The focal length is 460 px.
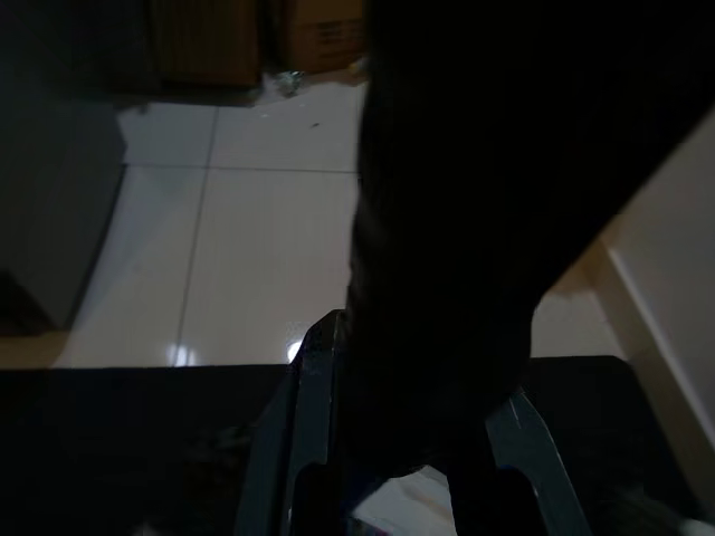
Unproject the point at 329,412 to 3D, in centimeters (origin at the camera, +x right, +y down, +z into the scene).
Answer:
(-0.5, 2.3, 7.2)

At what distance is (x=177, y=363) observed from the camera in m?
0.898

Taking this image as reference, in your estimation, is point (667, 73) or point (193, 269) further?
point (193, 269)

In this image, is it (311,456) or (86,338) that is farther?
(86,338)

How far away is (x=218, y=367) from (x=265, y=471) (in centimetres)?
88.3

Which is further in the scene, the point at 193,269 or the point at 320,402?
the point at 193,269

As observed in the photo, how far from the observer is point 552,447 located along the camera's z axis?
7.1 centimetres

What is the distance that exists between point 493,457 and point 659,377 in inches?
40.65

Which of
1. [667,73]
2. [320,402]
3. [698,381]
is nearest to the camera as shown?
[667,73]

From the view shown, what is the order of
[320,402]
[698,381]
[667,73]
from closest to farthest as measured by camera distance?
[667,73], [320,402], [698,381]

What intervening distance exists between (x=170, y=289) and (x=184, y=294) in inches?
1.39

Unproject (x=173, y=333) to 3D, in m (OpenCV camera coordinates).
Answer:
(-0.391, 0.140, 0.940)

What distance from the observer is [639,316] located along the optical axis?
959 millimetres

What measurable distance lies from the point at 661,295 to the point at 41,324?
48.03 inches

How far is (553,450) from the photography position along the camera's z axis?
0.070 m

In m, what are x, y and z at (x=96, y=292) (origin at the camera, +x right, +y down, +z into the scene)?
(-0.576, 0.057, 0.981)

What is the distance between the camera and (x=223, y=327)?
0.959 metres

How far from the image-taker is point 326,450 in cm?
6.7

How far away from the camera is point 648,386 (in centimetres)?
92.7

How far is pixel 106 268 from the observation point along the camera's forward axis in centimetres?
102.5

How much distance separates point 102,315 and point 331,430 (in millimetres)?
1035

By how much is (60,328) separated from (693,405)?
3.986ft

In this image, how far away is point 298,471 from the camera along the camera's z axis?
6.5cm
